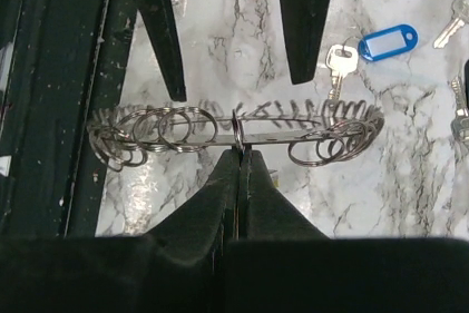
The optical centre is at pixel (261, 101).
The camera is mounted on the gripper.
Q: Camera-frame coordinates of the blue tag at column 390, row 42 (x right, y up, z backward), in inches?
A: (4.1, 1.9, -13.8)
